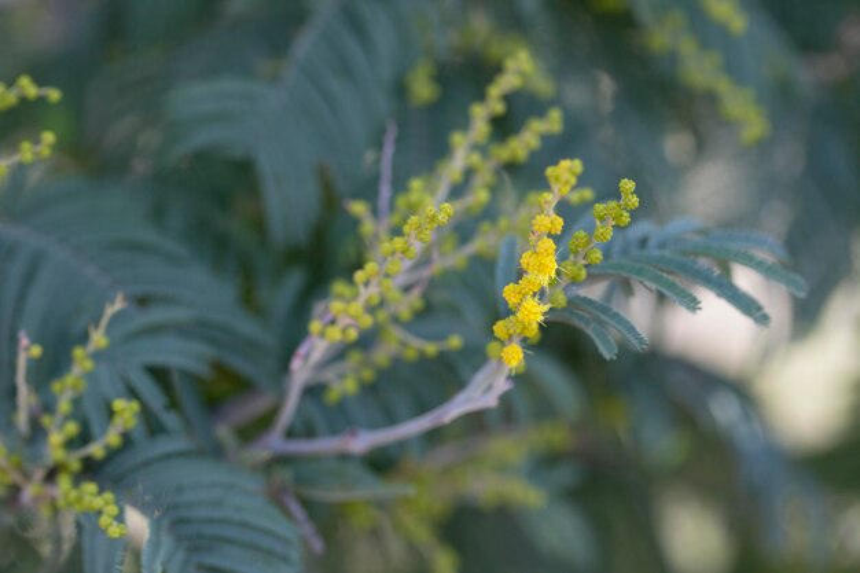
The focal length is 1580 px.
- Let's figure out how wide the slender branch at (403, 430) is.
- 3 mm wide.
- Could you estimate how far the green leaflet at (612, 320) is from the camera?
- 294 mm, roughly.
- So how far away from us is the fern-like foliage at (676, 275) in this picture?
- Looks like 318 mm.
